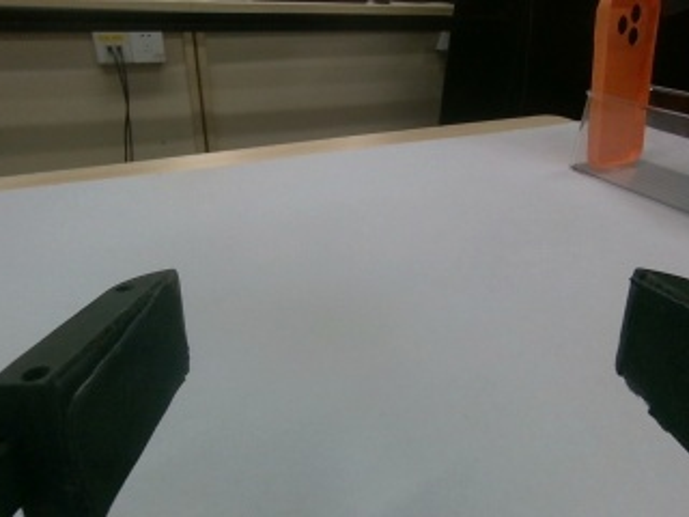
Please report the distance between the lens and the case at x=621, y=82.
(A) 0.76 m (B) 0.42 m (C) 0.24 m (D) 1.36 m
B
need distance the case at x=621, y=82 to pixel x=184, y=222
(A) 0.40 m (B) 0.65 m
A
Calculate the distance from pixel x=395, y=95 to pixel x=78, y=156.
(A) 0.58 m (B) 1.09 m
B
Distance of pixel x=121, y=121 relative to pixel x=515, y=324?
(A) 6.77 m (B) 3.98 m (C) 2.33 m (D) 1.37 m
D
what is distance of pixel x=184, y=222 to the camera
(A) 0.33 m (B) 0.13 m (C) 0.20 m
A
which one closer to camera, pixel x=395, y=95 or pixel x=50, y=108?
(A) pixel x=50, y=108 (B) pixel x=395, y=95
A
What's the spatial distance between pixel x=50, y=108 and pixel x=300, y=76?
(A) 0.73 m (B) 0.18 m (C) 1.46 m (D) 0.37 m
A
